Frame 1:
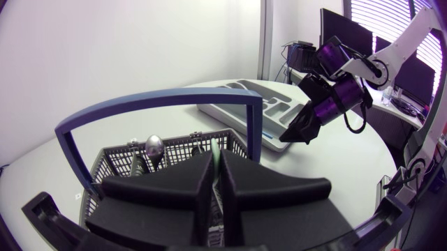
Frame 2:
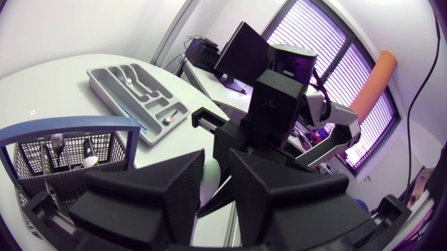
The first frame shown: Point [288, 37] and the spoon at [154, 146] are 191.5 cm apart.
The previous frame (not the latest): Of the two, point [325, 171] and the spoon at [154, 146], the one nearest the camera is the spoon at [154, 146].
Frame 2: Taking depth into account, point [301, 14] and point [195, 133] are 232.6 cm apart.
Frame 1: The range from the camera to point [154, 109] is 57.4 cm.
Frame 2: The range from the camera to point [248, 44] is 121.8 cm.
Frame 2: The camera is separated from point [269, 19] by 182.7 cm.
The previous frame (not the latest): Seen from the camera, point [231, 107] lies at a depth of 52.6 cm.
